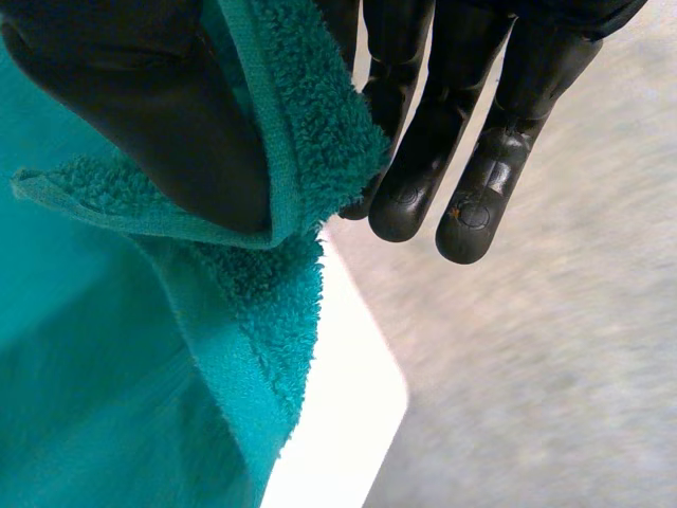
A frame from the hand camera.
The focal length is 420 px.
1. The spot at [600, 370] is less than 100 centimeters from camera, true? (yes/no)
yes
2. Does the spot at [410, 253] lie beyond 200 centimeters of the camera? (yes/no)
no
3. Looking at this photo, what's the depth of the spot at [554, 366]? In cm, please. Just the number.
68.6
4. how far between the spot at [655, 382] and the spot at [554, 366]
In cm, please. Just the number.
13.6
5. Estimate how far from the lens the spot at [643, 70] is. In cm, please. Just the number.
56.6
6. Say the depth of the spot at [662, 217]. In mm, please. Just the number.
591
